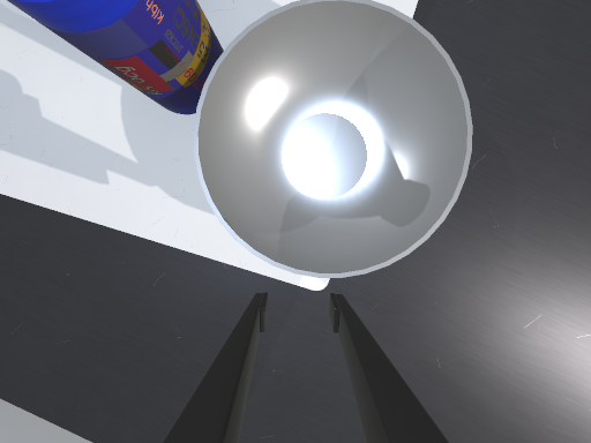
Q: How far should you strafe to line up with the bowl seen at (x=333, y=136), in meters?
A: Right 0.029 meters.
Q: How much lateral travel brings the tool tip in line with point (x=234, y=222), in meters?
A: Left 0.042 meters.
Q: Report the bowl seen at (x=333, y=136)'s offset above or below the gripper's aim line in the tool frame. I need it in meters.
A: Up 0.089 meters.
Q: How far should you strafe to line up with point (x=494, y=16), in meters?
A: Right 0.154 meters.
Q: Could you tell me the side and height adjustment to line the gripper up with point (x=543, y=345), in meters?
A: Right 0.206 meters and down 0.081 meters.
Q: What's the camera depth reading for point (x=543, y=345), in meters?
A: 0.217 meters.
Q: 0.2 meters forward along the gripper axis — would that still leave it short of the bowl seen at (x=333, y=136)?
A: No.
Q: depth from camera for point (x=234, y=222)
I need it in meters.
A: 0.174 meters.
